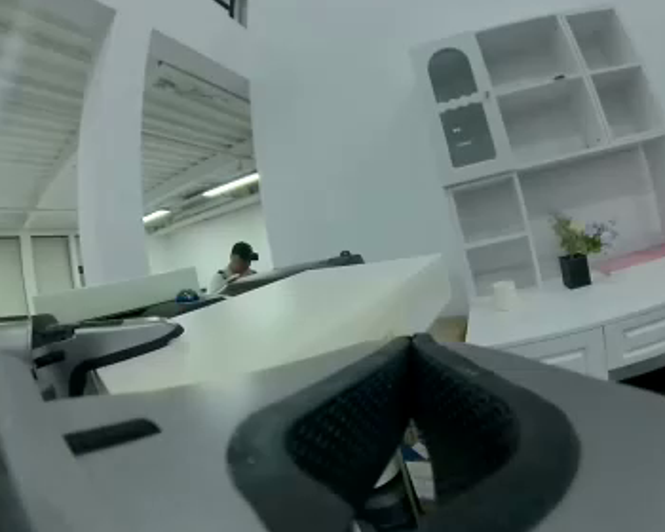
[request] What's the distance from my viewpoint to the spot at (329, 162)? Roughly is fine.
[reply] approx. 59 inches
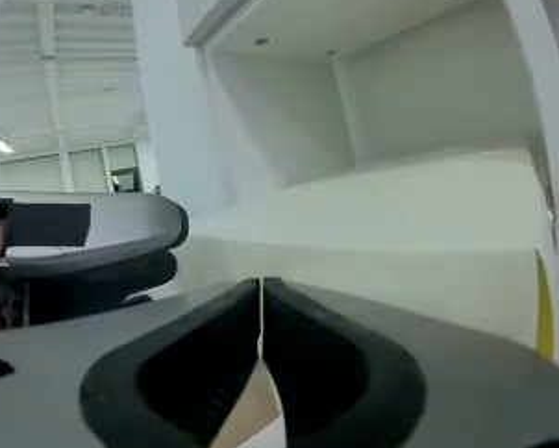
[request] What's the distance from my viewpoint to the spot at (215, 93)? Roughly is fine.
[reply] approx. 10 inches
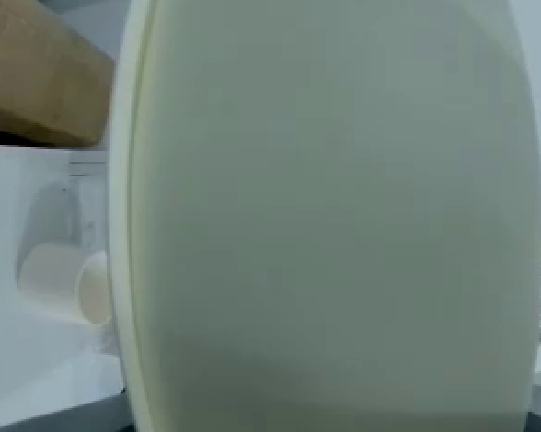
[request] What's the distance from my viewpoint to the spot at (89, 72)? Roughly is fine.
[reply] approx. 15 inches
